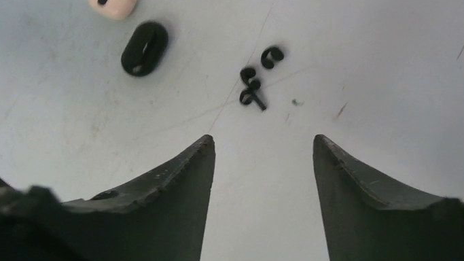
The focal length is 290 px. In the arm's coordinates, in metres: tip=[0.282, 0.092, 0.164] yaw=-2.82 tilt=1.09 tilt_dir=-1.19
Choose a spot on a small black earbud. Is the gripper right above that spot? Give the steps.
Small black earbud: pixel (272, 51)
Spot straight below the gripper: (282, 153)
Offset right in the image ≈ -0.007 m
Offset up in the image ≈ 0.107 m
Image right, in the arm's axes = (cos(yaw), sin(yaw)) = (cos(-2.82), sin(-2.82)) = (-0.949, -0.316)
Image up, in the arm's axes = (-sin(yaw), cos(yaw)) = (0.316, -0.949)
Move = offset right × image right + offset up × image up = -0.007 × (-0.949, -0.316) + 0.107 × (0.316, -0.949) = (0.040, -0.099) m
New position = tip + move = (0.282, 0.092) + (0.040, -0.099) = (0.322, -0.007) m
Distance to move = √(0.040² + (-0.099)²) = 0.107 m
Lined up (within 0.02 m)? 0.107 ≥ 0.02, so no
